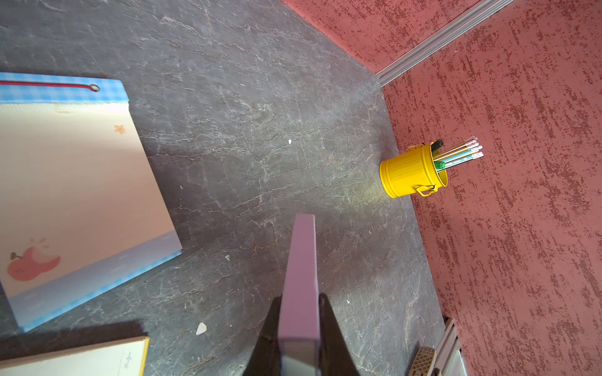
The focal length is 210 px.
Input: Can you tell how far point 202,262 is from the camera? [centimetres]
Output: Roughly 20.1 cm.
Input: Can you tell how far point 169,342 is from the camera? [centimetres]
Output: Roughly 17.0 cm.
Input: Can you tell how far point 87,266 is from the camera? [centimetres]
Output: Roughly 14.6 cm.
